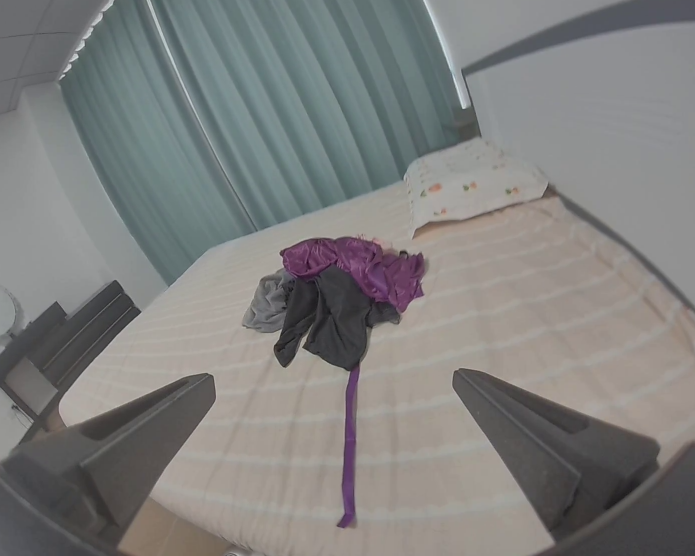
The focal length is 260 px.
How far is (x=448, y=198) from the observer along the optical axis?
2.457ft

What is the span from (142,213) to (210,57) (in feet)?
5.61

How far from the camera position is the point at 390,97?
1.34 meters

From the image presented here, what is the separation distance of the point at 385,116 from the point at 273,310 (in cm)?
139.1

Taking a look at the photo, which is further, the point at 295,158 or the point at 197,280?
the point at 295,158

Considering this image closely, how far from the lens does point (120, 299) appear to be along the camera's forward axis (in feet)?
7.12

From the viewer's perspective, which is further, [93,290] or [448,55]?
[93,290]

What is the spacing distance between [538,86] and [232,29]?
5.907ft

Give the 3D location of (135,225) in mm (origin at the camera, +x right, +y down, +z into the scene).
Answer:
(-2293, -521, 2229)

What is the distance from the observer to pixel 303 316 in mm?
619

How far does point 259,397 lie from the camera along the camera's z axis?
1.628 ft

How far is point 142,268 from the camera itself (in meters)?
2.41

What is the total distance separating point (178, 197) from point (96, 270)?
1351 mm

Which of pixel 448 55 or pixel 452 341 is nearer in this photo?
pixel 452 341

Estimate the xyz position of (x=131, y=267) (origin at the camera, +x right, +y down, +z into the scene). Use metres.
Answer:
(-2.363, -0.061, 2.288)

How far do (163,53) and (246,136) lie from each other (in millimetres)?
1005

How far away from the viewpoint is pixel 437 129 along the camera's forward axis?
145.3cm

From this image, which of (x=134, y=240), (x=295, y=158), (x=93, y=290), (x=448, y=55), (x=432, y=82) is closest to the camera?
(x=448, y=55)

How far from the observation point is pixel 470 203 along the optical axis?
28.33 inches

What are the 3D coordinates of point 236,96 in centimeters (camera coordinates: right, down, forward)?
(-74.3, -122.1, 140.0)

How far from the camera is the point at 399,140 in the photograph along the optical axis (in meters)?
1.50

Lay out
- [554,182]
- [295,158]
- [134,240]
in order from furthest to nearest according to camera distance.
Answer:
[134,240] > [295,158] > [554,182]

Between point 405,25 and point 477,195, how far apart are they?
1.25 m
